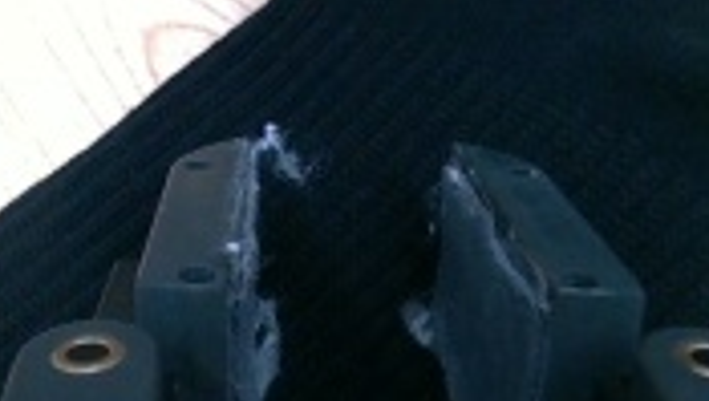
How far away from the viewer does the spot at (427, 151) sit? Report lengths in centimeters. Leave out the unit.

11.2

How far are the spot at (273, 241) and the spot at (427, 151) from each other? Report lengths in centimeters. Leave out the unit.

2.3

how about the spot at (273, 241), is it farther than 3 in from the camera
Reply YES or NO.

YES

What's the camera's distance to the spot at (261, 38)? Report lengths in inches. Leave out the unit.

4.8

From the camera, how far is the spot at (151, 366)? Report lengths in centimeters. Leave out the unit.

6.6

